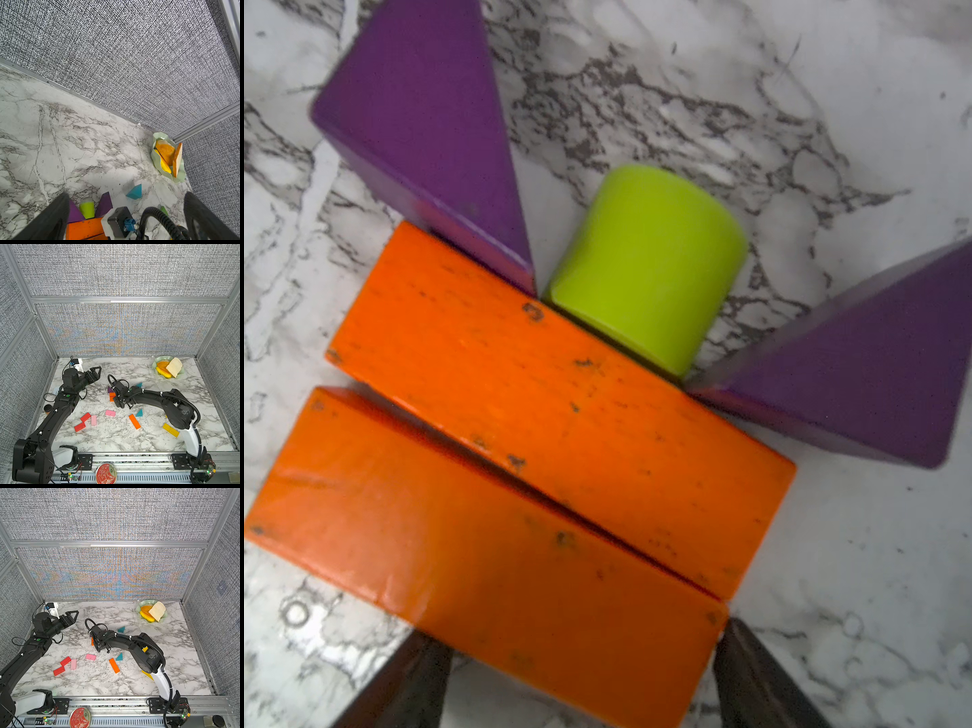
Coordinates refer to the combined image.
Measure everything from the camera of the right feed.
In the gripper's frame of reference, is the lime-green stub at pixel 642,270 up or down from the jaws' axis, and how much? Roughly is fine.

up: 3in

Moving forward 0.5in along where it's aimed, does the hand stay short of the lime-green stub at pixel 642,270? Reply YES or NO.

YES

